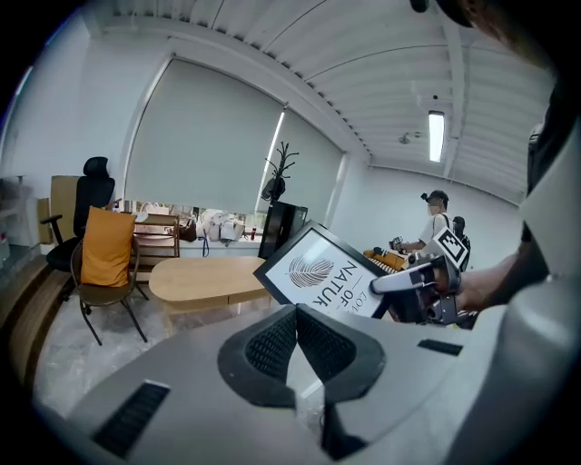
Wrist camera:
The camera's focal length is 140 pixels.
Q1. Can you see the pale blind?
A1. Yes.

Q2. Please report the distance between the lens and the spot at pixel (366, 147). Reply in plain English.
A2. Its depth is about 2.78 metres.

